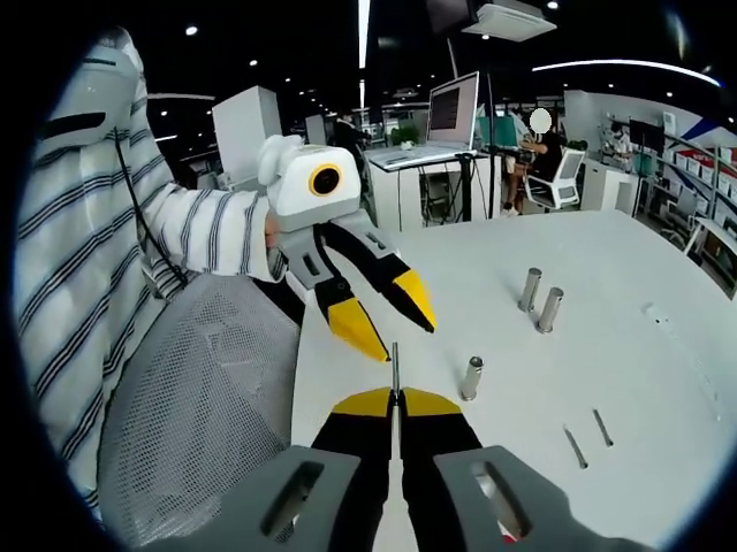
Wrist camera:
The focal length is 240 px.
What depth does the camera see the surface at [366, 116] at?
4.17 meters
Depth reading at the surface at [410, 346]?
0.30 meters
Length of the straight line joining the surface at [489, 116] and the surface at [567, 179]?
0.86 meters
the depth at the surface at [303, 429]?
0.22 meters
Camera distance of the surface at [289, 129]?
4.10 meters
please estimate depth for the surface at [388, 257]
0.19 meters
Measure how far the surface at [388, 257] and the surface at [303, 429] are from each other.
0.20 meters
